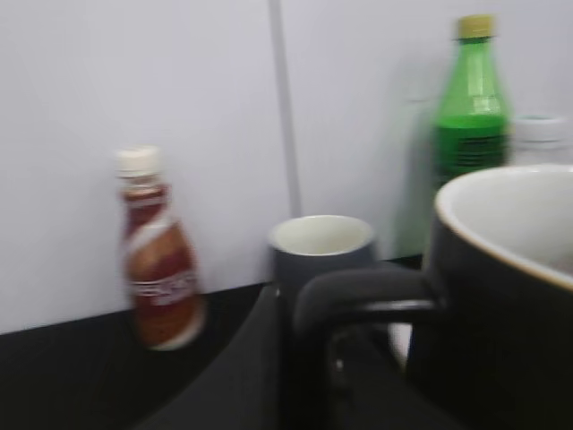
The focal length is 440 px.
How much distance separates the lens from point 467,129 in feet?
1.176

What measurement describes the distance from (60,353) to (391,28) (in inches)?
15.56

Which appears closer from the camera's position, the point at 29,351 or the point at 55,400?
the point at 55,400

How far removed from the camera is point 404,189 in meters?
0.445

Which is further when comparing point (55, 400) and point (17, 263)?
point (17, 263)

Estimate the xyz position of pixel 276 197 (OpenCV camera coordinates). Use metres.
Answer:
(-0.010, -0.002, 0.419)

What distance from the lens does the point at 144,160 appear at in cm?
32.5

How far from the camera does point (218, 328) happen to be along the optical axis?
369 millimetres

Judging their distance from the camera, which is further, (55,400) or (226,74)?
(226,74)

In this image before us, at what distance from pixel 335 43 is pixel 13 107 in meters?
0.269

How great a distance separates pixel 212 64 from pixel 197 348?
0.765 feet

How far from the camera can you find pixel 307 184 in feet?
1.387

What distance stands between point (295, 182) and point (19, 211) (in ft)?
0.777

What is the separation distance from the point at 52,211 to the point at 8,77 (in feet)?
0.361

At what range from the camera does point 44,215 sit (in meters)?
0.372

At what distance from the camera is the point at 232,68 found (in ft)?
1.247

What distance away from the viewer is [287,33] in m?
0.383

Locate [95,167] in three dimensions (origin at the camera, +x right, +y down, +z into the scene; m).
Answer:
(-0.161, -0.027, 0.372)

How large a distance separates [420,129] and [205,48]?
8.51 inches

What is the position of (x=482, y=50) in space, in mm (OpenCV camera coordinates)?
(158, -121, 360)

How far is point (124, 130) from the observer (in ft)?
1.215
